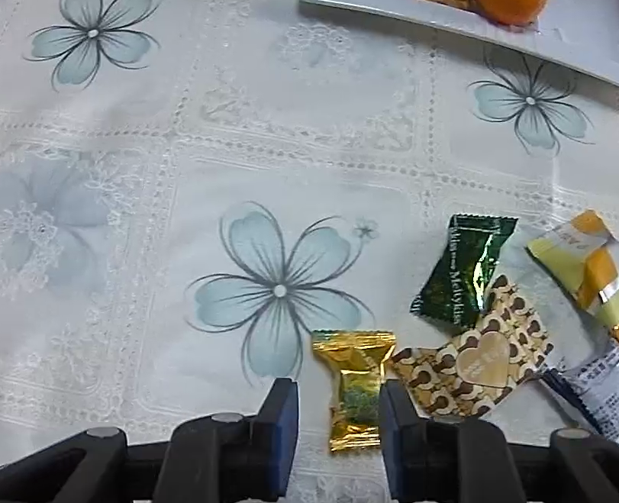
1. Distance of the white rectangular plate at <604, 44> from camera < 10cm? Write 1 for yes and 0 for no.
0
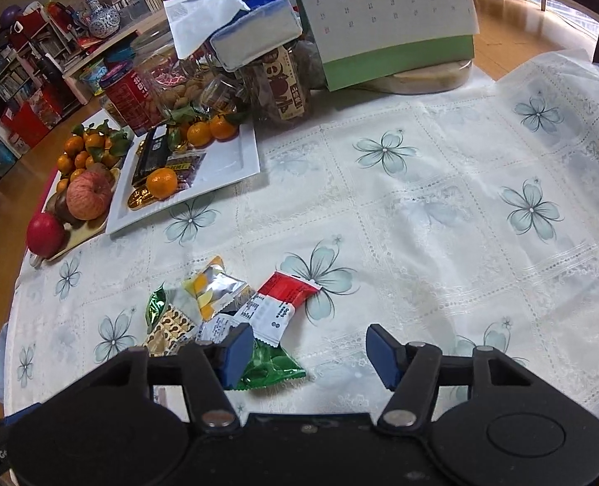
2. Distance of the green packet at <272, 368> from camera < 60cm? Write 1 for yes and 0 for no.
1
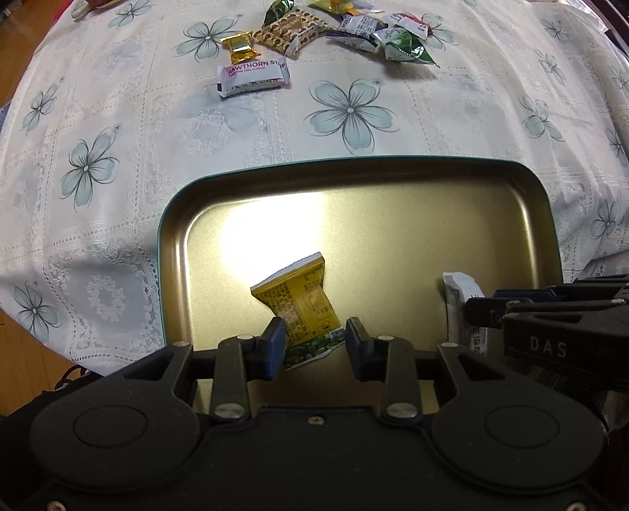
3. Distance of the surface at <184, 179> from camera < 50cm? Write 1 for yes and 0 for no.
1
